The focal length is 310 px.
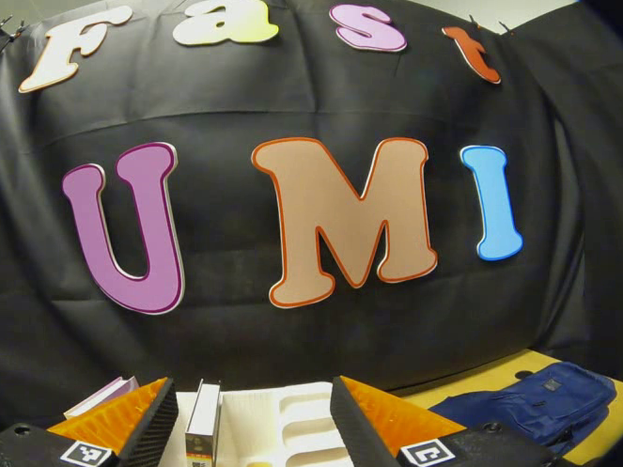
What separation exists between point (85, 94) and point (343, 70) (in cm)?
56.7

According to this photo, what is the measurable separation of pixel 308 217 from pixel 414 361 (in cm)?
43.2

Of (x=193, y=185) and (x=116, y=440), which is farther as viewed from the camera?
(x=193, y=185)

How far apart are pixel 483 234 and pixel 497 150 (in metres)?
0.25

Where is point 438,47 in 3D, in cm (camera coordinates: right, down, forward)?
(38.7, -58.0, 63.2)

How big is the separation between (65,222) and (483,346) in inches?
39.74

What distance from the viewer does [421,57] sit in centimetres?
61.1

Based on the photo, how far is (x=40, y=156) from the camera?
1.374ft

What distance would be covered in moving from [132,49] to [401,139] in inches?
25.74

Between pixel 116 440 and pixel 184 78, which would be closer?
pixel 116 440

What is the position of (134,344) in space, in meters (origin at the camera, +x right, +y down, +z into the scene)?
(-0.344, 0.254, 0.487)

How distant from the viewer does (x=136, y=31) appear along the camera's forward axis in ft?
1.66

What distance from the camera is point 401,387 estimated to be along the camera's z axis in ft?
2.03

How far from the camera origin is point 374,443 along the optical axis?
7.6 cm

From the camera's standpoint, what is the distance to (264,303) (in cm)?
50.8

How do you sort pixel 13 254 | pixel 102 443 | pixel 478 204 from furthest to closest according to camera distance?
1. pixel 478 204
2. pixel 13 254
3. pixel 102 443

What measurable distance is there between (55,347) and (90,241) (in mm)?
303

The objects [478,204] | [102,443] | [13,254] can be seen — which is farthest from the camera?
[478,204]

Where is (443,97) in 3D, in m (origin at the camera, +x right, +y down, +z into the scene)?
(0.335, -0.367, 0.608)

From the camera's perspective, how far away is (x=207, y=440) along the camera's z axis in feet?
0.70

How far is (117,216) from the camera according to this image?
1.472 feet

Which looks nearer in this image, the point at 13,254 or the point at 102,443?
the point at 102,443

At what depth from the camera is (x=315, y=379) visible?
54.9 centimetres
